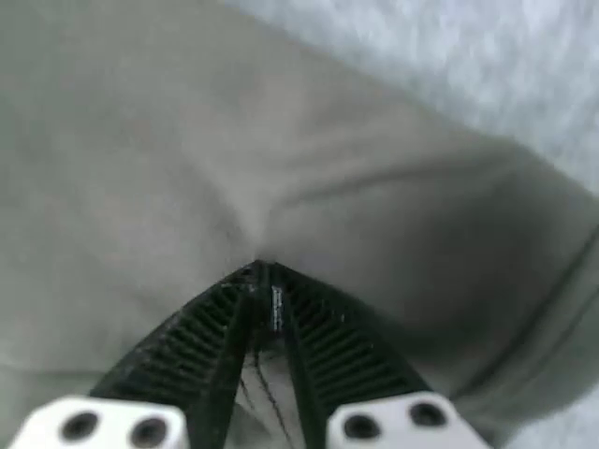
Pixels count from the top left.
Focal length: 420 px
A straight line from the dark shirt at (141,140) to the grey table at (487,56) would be 3.6 inches long.
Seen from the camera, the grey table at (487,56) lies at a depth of 4.2 inches.
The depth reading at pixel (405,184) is 4.5 inches.
